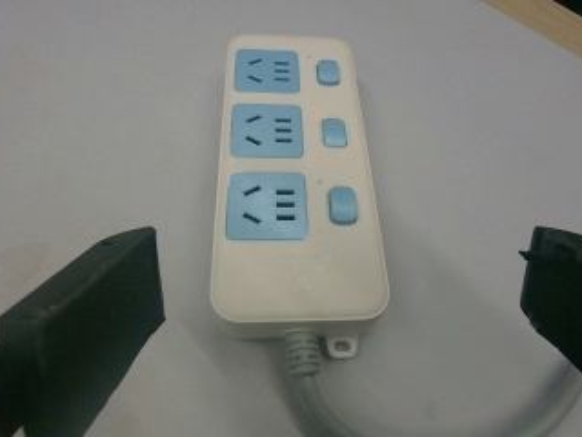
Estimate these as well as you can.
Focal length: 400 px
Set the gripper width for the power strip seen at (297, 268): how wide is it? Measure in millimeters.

Approximately 69 millimeters

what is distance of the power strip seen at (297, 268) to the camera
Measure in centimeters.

Approximately 15.7 centimeters

